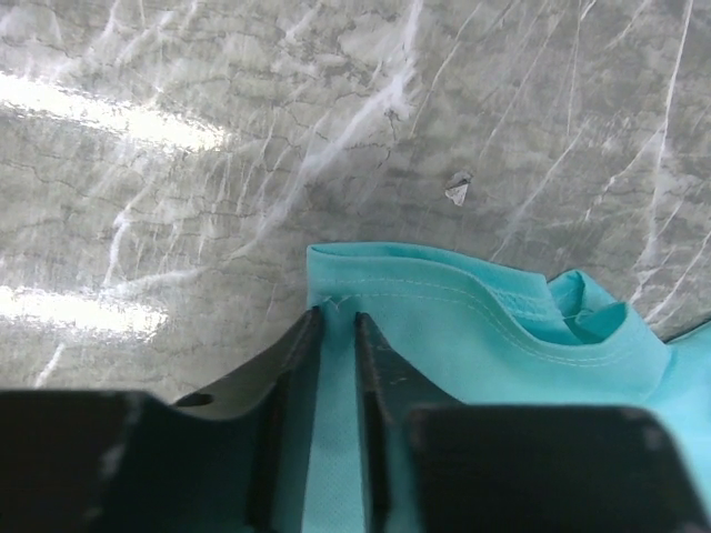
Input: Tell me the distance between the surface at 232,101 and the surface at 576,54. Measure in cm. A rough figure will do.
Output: 12 centimeters
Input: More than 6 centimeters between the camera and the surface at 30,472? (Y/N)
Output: N
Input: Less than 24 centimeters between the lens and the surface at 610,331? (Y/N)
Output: Y
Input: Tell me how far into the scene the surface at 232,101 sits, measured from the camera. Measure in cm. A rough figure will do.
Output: About 13 centimeters.
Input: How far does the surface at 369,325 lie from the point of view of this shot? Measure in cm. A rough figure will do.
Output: The depth is 13 centimeters.
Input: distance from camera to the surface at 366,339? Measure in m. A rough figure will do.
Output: It's 0.12 meters away.
